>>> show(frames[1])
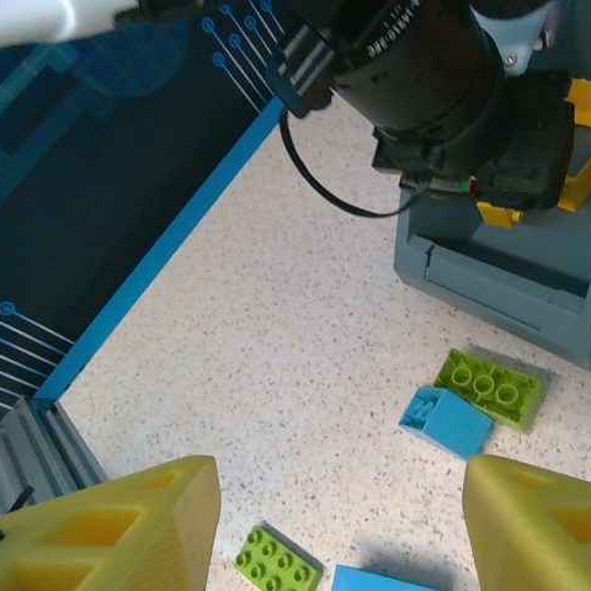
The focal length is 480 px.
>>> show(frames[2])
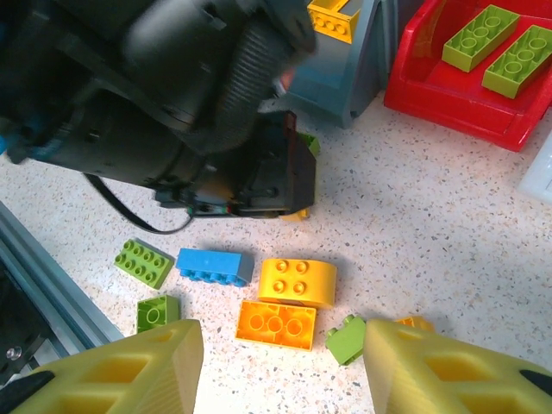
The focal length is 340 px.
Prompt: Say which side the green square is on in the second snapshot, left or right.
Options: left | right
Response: left

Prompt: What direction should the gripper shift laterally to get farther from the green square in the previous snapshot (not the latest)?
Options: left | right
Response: left

